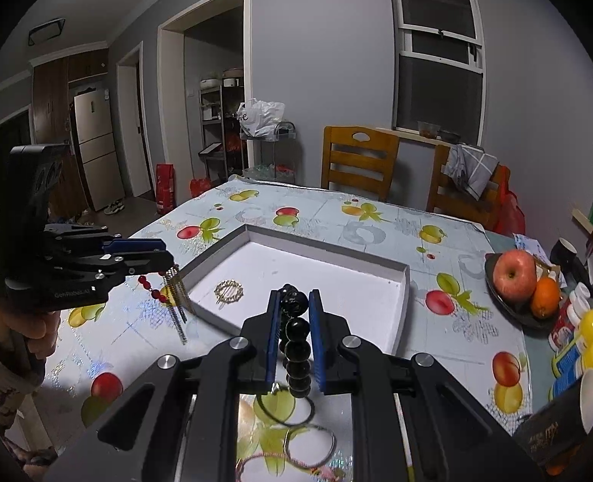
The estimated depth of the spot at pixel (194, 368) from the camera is six centimetres.
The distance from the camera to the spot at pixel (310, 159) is one hundred forty-two centimetres.
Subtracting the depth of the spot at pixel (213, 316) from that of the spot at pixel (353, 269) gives eleven centimetres.
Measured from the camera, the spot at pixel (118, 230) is one hundred ninety-nine centimetres away.
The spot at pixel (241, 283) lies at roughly thirty-five centimetres from the camera.
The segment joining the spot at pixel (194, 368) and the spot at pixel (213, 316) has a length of twenty centimetres.
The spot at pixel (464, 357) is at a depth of twenty-two centimetres.
